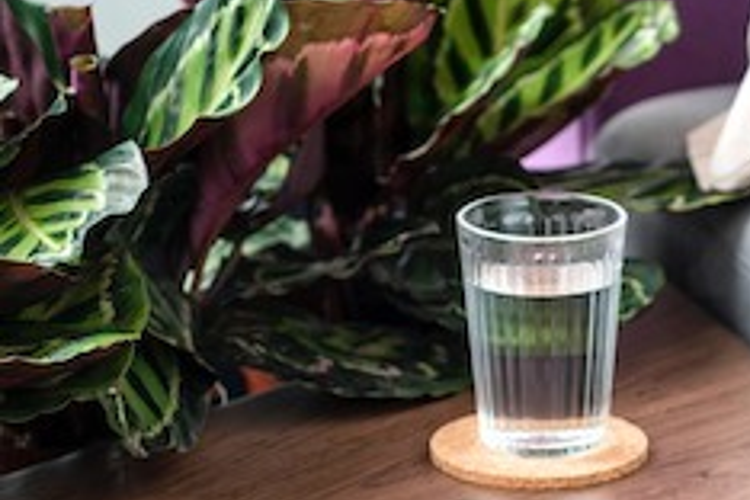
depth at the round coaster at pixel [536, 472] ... 5.1 feet
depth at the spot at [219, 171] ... 5.0 feet
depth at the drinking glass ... 5.0 feet
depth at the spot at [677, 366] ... 5.5 feet
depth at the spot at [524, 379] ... 5.1 feet
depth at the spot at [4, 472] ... 5.1 feet
